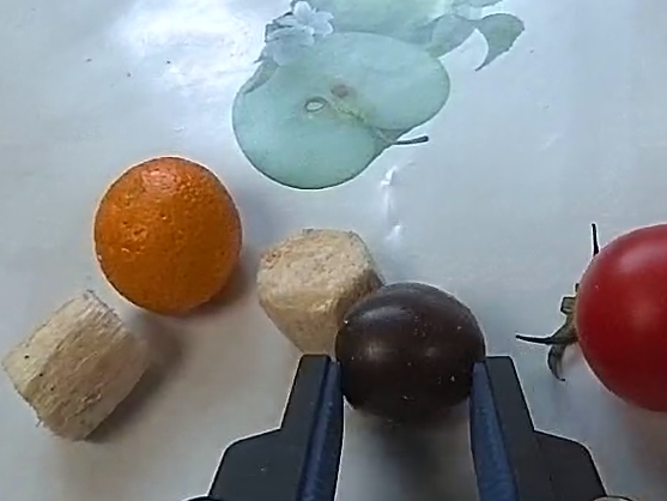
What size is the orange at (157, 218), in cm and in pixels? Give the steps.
Real span ≈ 3.4 cm
Endpoints: (130, 169), (205, 302)
Apparent span = √((205 − 130)² + (302 − 169)²) = 153 px
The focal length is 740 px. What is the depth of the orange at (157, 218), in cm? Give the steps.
Distance from the camera = focal length × real span / apparent span = 740 × 3.4 / 153 = 16.4 cm
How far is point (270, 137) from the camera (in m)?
0.20
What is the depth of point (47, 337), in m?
0.14
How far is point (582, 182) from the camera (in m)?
0.17
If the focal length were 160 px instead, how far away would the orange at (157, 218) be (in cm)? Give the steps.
Distance from the camera = focal length × real span / apparent span = 160 × 3.4 / 153 = 3.6 cm
